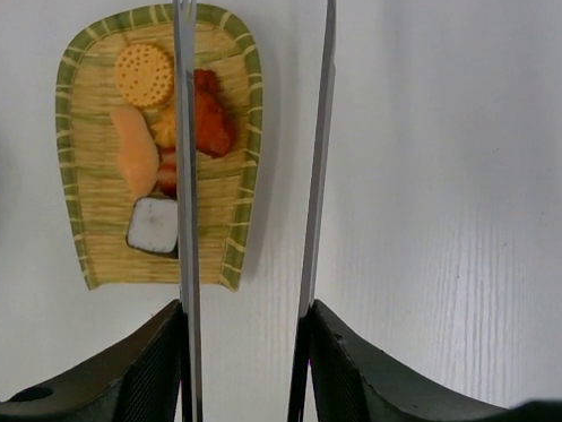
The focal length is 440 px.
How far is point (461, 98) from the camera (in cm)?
30.8
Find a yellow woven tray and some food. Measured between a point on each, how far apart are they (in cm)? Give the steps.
Yellow woven tray: pixel (86, 92), depth ~ 35.3 cm
Food: pixel (144, 66), depth ~ 34.0 cm
Offset in the image plane ~ 5.2 cm
Depth offset = 35.3 - 34.0 = 1.3 cm
Total distance = sqrt(offset in the image plane**2 + depth offset**2) = sqrt(5.2**2 + 1.3**2) = 5.4 cm
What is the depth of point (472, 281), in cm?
30.9
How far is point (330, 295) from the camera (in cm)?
33.4
